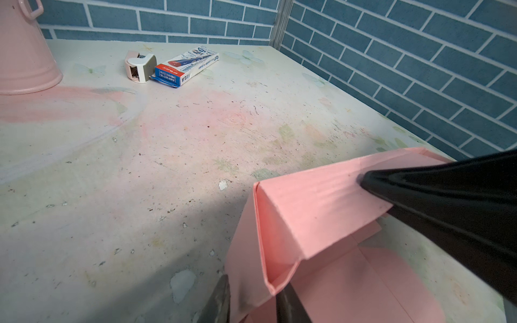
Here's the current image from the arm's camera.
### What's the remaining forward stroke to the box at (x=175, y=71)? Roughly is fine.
0.31 meters.

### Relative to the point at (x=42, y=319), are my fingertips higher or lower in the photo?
Higher.

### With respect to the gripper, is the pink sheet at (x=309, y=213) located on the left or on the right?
Right.

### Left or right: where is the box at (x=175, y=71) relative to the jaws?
Left.

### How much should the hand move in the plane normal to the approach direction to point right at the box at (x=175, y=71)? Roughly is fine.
Left 0.13 meters and up 0.10 meters.

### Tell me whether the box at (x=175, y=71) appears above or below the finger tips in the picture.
Above.

